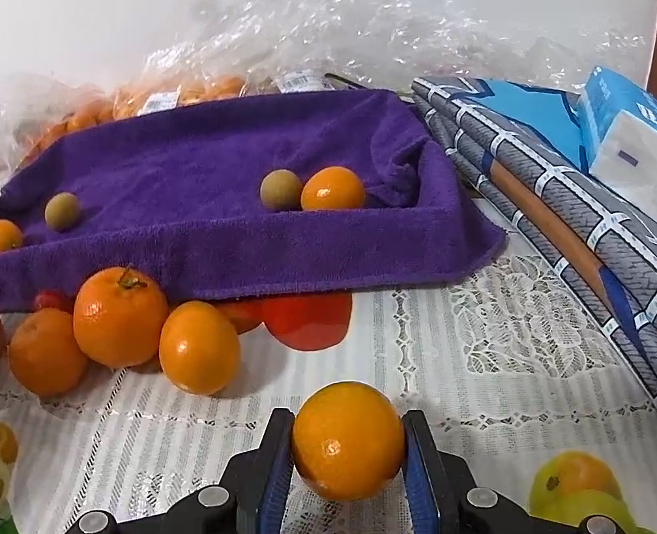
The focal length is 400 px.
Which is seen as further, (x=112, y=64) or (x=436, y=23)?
(x=112, y=64)

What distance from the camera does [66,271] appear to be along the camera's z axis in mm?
173

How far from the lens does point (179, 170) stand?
0.960 ft

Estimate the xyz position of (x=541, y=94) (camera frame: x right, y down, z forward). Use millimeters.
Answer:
(191, -165, 309)

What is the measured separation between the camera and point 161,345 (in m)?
0.139

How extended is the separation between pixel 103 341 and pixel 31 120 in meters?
0.384

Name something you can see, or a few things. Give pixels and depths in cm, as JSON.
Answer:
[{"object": "blue tissue pack", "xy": [641, 150], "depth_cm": 18.9}]

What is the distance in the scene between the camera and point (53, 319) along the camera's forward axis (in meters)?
0.143

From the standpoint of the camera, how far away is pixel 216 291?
17.9cm

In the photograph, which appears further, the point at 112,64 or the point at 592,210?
the point at 112,64

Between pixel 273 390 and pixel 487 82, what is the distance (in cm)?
30.4

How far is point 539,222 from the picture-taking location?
191mm

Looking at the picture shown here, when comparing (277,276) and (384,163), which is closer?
(277,276)

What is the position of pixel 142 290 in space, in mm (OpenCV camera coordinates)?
(-74, 8, 149)

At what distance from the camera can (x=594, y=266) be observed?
0.156m

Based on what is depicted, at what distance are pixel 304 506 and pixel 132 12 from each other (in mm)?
574

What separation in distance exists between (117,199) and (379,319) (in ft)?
0.703

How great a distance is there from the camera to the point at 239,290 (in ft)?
0.588
